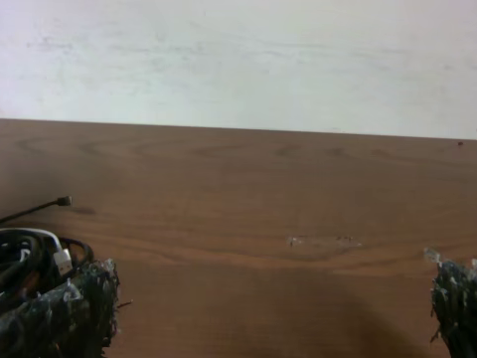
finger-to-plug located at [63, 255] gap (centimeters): 29.7
